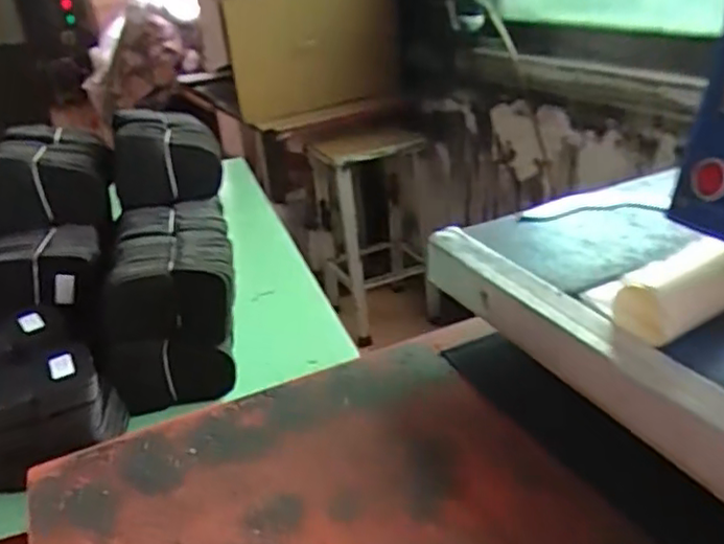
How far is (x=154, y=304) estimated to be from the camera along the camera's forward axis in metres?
0.770

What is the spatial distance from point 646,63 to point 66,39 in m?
2.145

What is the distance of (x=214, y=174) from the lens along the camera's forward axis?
0.907 meters

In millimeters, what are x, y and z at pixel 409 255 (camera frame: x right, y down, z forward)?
(158, -55, 2272)

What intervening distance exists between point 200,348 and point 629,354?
0.482 m

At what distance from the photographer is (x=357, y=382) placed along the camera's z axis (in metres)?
0.705

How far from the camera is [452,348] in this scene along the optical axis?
2.429 ft

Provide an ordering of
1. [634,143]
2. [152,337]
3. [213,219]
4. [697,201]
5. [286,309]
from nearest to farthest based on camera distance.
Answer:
[697,201], [152,337], [213,219], [286,309], [634,143]

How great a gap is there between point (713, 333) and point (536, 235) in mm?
218

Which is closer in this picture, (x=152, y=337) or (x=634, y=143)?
(x=152, y=337)

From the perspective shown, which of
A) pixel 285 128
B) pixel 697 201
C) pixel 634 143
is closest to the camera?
pixel 697 201

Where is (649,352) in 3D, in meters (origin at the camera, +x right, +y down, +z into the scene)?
(0.207, 0.058, 0.495)

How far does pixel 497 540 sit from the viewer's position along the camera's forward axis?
20.29 inches

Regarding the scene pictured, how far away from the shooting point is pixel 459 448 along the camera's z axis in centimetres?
60.3

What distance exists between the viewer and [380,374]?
2.336 ft

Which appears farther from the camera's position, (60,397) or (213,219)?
(213,219)

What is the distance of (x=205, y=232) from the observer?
848 mm

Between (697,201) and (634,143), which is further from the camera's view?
(634,143)

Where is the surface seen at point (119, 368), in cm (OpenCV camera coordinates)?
(-29.1, 11.6, 80.2)

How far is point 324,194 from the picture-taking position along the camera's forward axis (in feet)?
7.276

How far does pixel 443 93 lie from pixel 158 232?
132.9 centimetres

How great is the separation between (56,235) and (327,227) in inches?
64.18

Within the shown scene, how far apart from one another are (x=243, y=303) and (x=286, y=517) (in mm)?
526
